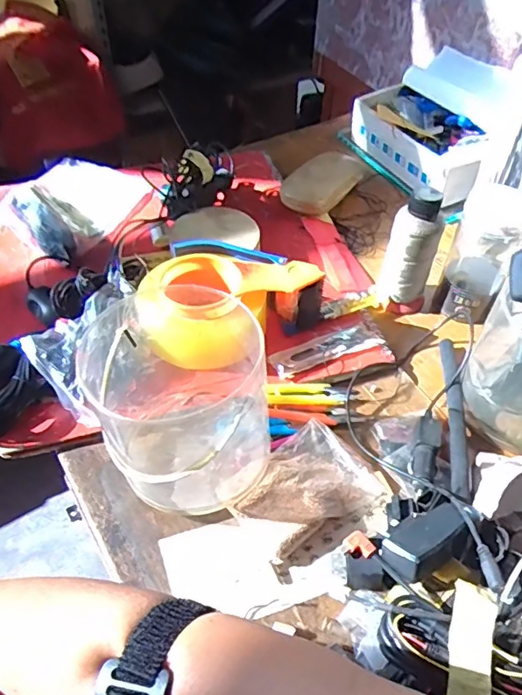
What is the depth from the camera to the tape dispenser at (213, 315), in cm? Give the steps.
Opposite edges: (155, 267), (320, 281)
True span across the line of sight ≈ 16.3 cm
Span in pixels = √((320 - 155)² + (281 - 267)²) = 166 px
Focal length ≈ 530 px
Depth = focal length · true span / span in pixels = 530 · 16.3 / 166 = 52.0 cm
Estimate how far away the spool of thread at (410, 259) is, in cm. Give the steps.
Opposite edges: (428, 188), (394, 313)
True span across the line of sight ≈ 13.1 cm
Span in pixels = √((428 - 394)² + (313 - 188)²) = 130 px
Depth = focal length · true span / span in pixels = 530 · 13.1 / 130 = 53.4 cm
